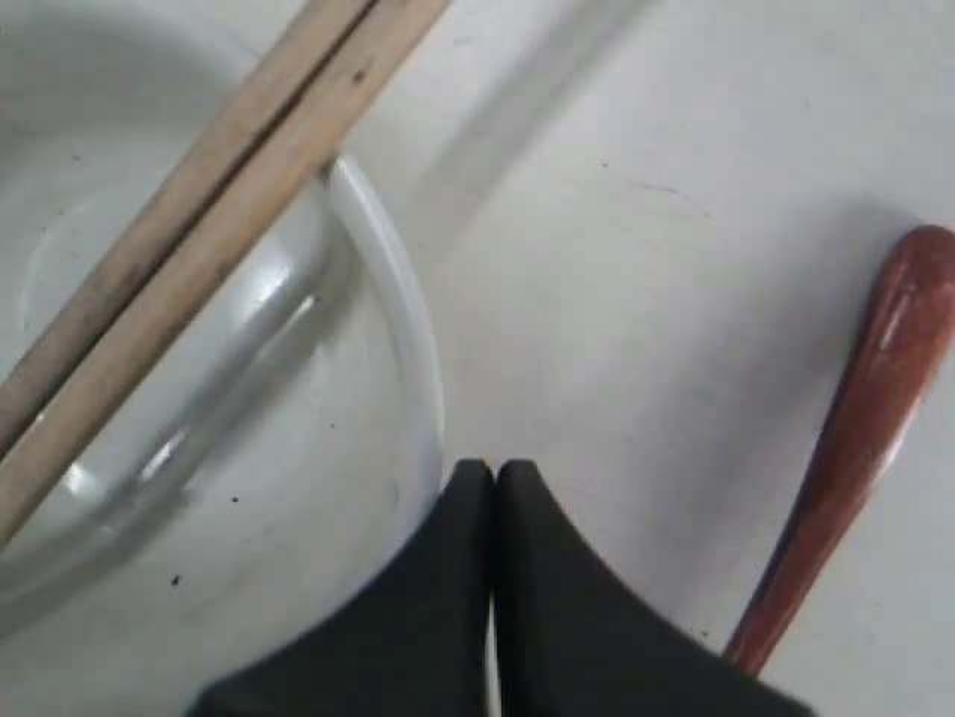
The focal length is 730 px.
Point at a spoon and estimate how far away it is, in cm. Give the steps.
Pixel: (858, 433)
Edge pixels: (784, 634), (946, 229)
Size in the image = sqrt((946 - 784)**2 + (634 - 229)**2) = 436 px
Physical size ~ 8.8 cm
Distance = focal length * physical size / size in the image = 730 * 8.8 / 436 = 14.7 cm
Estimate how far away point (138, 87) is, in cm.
14.0
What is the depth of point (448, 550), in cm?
8.6
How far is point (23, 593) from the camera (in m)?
0.16
